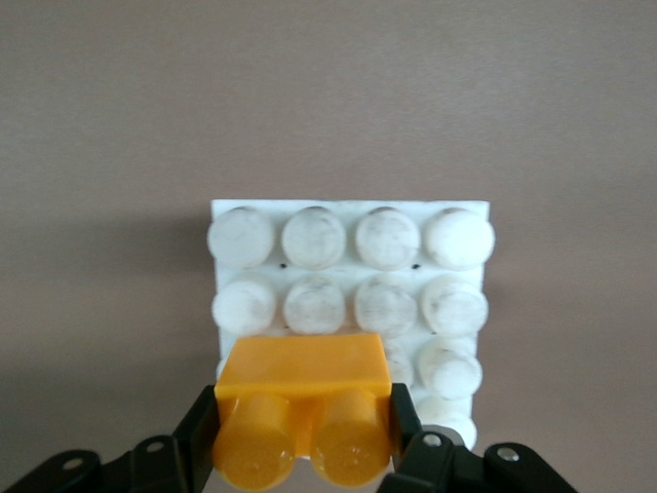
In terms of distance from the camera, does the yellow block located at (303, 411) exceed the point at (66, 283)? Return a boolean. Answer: False
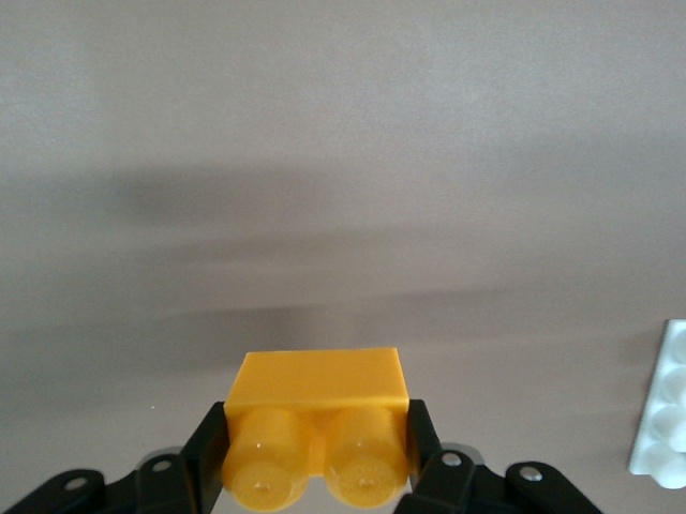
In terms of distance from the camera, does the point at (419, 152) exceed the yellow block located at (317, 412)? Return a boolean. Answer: True
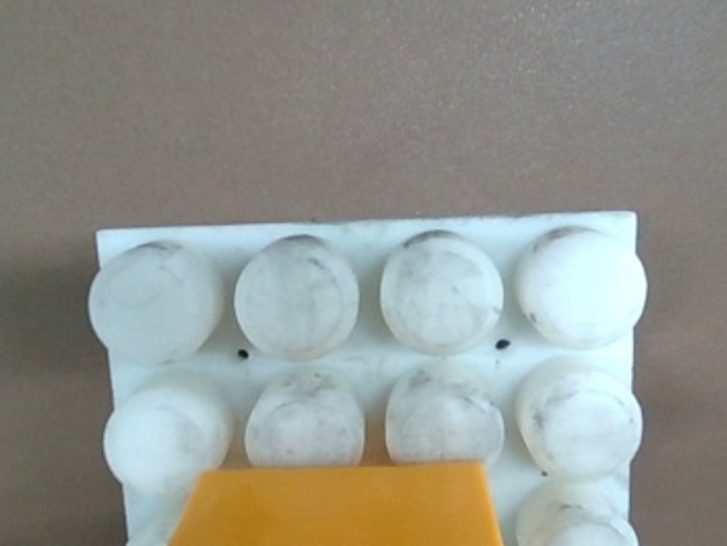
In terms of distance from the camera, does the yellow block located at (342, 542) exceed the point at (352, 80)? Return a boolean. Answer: False
